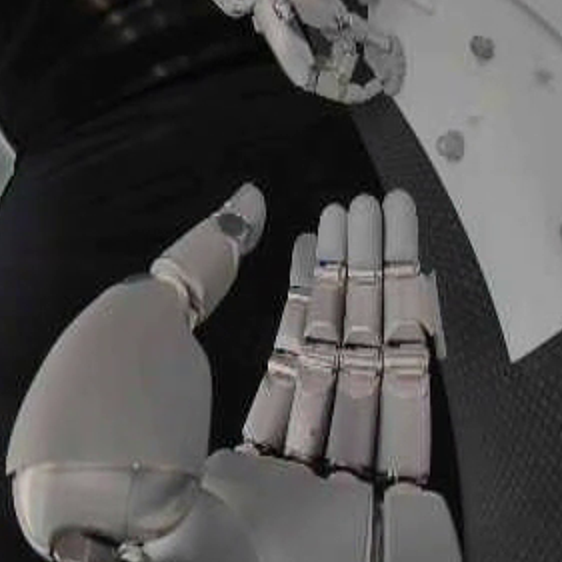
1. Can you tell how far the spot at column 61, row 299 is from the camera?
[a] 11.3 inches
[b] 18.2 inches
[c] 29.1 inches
[c] 29.1 inches
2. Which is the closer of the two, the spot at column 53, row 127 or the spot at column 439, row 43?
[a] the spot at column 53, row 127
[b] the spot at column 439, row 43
[b] the spot at column 439, row 43
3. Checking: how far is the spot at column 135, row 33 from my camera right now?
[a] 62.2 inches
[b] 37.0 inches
[b] 37.0 inches
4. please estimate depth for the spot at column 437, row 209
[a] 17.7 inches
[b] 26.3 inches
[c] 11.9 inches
[c] 11.9 inches
